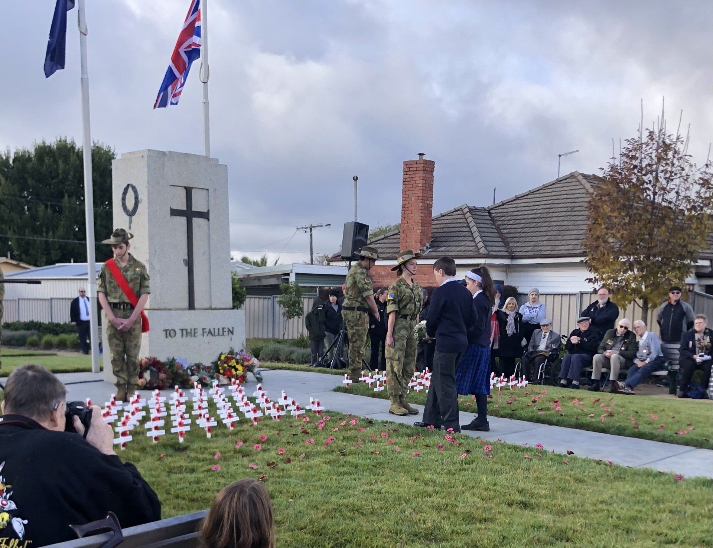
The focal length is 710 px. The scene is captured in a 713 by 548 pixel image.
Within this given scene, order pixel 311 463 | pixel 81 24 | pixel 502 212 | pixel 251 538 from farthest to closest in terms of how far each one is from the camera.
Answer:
pixel 502 212
pixel 81 24
pixel 311 463
pixel 251 538

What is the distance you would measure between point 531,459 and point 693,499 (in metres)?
1.41

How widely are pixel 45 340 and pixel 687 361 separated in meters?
19.2

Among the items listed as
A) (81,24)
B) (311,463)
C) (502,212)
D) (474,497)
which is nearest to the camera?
(474,497)

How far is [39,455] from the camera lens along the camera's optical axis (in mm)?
2740

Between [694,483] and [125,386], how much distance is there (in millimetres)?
6713

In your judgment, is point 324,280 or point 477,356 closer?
point 477,356

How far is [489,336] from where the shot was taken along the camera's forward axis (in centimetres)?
805

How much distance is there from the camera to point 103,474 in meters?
2.87

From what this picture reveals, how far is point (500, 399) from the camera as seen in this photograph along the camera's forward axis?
10219 mm

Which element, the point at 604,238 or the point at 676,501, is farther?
the point at 604,238

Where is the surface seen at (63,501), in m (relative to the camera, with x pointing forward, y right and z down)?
(2.76, -1.14, 0.88)

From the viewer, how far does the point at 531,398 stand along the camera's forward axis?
10.3 m

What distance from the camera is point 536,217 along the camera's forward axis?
23.9 metres

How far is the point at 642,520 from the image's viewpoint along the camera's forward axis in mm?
4742

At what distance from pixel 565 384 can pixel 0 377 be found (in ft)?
31.7

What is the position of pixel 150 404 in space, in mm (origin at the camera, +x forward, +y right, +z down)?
(8273, -2404, 1519)

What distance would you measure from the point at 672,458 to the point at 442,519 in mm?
3248

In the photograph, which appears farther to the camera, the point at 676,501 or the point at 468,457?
the point at 468,457

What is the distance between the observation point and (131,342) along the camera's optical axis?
9.33 metres

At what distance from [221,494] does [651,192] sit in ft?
46.1

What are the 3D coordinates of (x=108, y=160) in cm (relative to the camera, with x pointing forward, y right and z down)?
(4856, -1701, -777)

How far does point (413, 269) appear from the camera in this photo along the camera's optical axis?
884 cm
